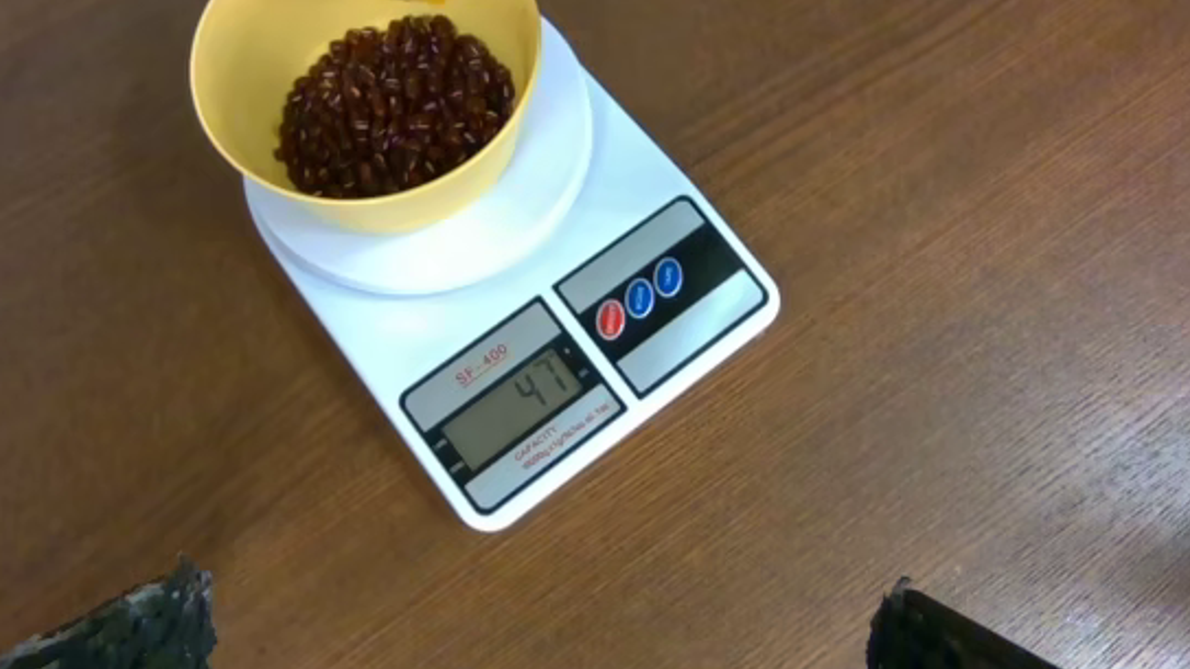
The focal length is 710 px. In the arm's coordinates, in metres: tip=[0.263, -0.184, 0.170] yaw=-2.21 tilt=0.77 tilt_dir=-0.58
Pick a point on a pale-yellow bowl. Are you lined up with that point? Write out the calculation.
Pale-yellow bowl: pixel (275, 18)
Spot straight below the gripper: (572, 610)
Offset right in the picture ≈ -0.110 m
Offset up in the picture ≈ 0.208 m
Picture right, in the arm's axes = (cos(yaw), sin(yaw)) = (cos(-2.21), sin(-2.21)) = (-0.597, -0.803)
Picture up, in the arm's axes = (-sin(yaw), cos(yaw)) = (0.803, -0.597)
Move = offset right · picture right + offset up · picture up = -0.110 · (-0.597, -0.803) + 0.208 · (0.803, -0.597) = (0.233, -0.036) m
Goal = tip + move = (0.263, -0.184) + (0.233, -0.036) = (0.496, -0.220) m
Distance to move = √(0.233² + (-0.036)²) = 0.236 m
Lined up (within 0.02 m)? 0.236 ≥ 0.02, so no
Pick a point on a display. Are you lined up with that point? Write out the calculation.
Display: pixel (542, 387)
Spot straight below the gripper: (572, 610)
Offset right in the picture ≈ -0.012 m
Offset up in the picture ≈ 0.081 m
Picture right, in the arm's axes = (cos(yaw), sin(yaw)) = (cos(-2.21), sin(-2.21)) = (-0.597, -0.803)
Picture up, in the arm's axes = (-sin(yaw), cos(yaw)) = (0.803, -0.597)
Move = offset right · picture right + offset up · picture up = -0.012 · (-0.597, -0.803) + 0.081 · (0.803, -0.597) = (0.072, -0.039) m
Goal = tip + move = (0.263, -0.184) + (0.072, -0.039) = (0.335, -0.223) m
Distance to move = √(0.072² + (-0.039)²) = 0.082 m
Lined up (within 0.02 m)? 0.082 ≥ 0.02, so no
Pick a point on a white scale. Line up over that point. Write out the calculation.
White scale: pixel (529, 321)
Spot straight below the gripper: (572, 610)
Offset right in the picture ≈ -0.017 m
Offset up in the picture ≈ 0.106 m
Picture right, in the arm's axes = (cos(yaw), sin(yaw)) = (cos(-2.21), sin(-2.21)) = (-0.597, -0.803)
Picture up, in the arm's axes = (-sin(yaw), cos(yaw)) = (0.803, -0.597)
Move = offset right · picture right + offset up · picture up = -0.017 · (-0.597, -0.803) + 0.106 · (0.803, -0.597) = (0.095, -0.050) m
Goal = tip + move = (0.263, -0.184) + (0.095, -0.050) = (0.358, -0.234) m
Distance to move = √(0.095² + (-0.050)²) = 0.107 m
Lined up to begin with (within 0.02 m)? 0.107 ≥ 0.02, so no
